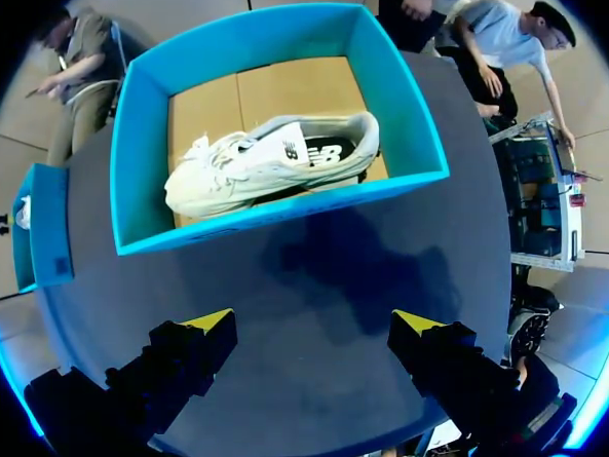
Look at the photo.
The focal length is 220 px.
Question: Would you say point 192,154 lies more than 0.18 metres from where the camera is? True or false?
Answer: True.

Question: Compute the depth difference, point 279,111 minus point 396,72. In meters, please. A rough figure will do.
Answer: My estimate is 0.12 metres.

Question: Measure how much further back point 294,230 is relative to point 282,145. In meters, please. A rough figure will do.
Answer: Something like 0.11 metres.

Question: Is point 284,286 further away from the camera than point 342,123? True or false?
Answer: True.

